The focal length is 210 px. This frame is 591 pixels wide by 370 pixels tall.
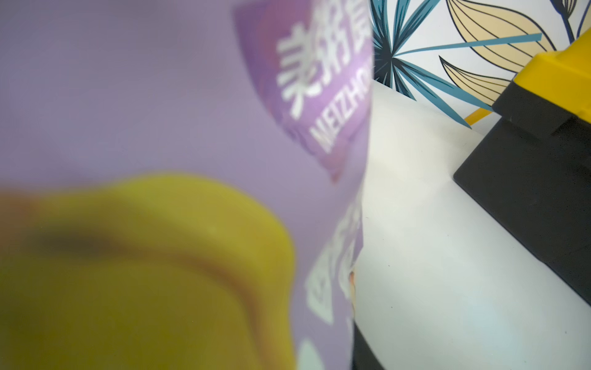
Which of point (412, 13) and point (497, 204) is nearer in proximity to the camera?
point (497, 204)

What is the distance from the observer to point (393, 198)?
0.28m

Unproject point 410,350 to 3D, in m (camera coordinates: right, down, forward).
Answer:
(0.102, 0.133, 0.175)

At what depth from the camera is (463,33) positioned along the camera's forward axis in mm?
371

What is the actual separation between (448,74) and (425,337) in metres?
0.44

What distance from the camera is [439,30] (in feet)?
1.29

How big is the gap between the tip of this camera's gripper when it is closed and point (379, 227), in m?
0.19

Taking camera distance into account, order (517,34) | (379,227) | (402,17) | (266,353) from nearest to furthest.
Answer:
(266,353)
(379,227)
(517,34)
(402,17)

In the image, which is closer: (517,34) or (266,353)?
(266,353)

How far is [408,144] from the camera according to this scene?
1.167 ft

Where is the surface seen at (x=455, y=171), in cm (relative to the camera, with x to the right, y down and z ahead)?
(25.7, -1.5, 32.3)

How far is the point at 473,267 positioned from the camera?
0.23m

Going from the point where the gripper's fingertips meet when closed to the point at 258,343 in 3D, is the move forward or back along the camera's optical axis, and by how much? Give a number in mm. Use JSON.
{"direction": "back", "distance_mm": 34}

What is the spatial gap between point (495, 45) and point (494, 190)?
0.26 metres

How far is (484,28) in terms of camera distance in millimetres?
350

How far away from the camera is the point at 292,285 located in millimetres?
76

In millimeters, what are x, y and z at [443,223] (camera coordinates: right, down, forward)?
(191, 48, 259)

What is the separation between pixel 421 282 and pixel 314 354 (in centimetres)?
20.3

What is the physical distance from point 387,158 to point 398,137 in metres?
0.07

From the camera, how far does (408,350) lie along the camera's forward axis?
6.90 inches

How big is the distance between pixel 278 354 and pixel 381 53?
574 millimetres

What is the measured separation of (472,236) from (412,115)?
0.25m

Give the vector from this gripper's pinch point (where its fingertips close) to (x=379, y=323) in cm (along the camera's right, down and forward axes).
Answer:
(8.0, 6.7, 9.1)

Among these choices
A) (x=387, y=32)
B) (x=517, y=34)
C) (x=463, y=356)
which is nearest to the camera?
(x=463, y=356)

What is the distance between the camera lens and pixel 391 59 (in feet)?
1.54

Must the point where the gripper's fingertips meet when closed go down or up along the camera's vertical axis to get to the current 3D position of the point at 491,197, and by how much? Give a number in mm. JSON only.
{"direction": "up", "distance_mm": 32}

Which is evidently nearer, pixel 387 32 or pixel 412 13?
pixel 412 13
